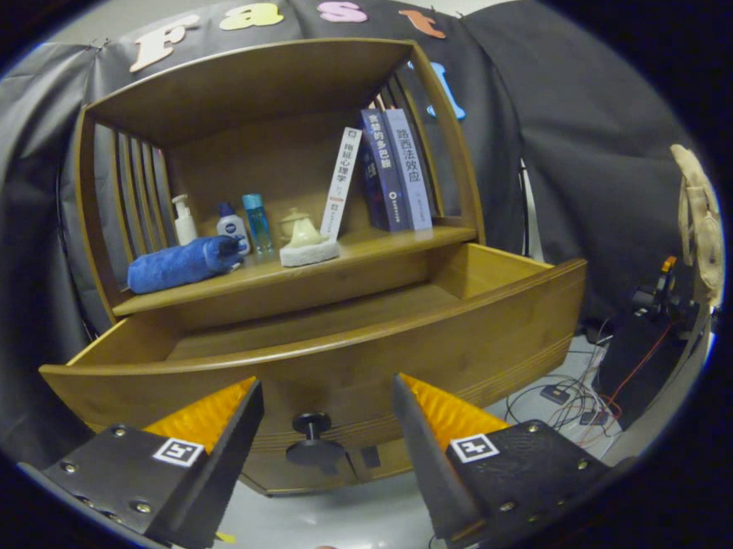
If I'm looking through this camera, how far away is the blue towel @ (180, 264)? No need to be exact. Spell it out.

thirty-two centimetres

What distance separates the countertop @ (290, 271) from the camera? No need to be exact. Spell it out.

thirty-one centimetres

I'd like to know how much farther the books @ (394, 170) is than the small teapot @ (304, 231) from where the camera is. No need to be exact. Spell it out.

twelve centimetres

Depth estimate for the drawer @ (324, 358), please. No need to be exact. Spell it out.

fifteen centimetres

